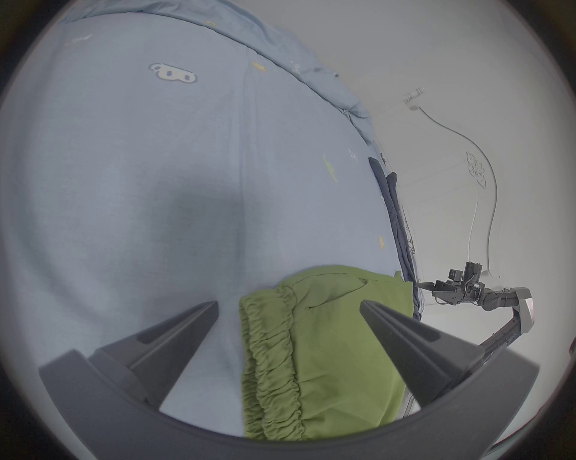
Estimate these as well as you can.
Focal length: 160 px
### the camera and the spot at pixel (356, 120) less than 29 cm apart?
no

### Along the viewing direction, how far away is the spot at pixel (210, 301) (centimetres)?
7.5 cm or so.

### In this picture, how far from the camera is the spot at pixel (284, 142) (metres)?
Depth: 0.168 m.

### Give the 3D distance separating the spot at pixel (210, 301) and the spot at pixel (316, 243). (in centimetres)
roughly 10.7 cm

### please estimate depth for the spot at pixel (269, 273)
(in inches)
Maybe 4.2 in.

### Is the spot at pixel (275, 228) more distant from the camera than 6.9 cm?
yes

